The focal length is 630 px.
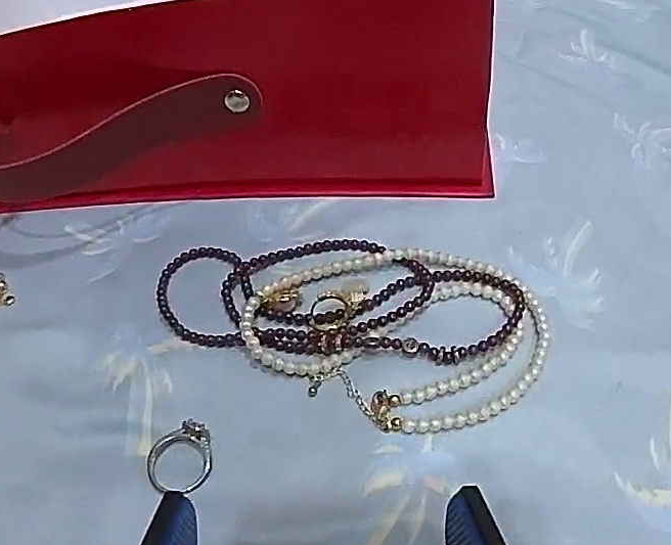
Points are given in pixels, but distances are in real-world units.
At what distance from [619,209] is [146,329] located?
19.3 centimetres

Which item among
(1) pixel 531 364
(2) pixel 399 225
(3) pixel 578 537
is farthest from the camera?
(2) pixel 399 225

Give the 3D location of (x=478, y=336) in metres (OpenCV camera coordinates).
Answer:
(0.048, 0.021, 0.207)

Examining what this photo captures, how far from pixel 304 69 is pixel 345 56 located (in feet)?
0.053

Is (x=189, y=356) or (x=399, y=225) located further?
(x=399, y=225)

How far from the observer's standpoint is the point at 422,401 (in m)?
0.192

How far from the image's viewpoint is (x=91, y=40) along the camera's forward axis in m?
0.218

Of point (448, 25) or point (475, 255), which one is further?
point (475, 255)

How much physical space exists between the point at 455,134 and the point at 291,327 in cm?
9.8

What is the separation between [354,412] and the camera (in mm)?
192

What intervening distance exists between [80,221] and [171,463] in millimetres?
138

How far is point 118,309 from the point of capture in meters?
0.233

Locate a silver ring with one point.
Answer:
(181,456)

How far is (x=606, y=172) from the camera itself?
260mm

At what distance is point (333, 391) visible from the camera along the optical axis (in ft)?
0.651

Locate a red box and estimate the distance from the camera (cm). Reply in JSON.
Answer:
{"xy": [276, 93], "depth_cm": 23.4}

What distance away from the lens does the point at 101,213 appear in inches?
10.85

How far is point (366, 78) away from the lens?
8.85 inches

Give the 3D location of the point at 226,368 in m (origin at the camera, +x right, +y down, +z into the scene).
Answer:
(-0.036, 0.032, 0.209)
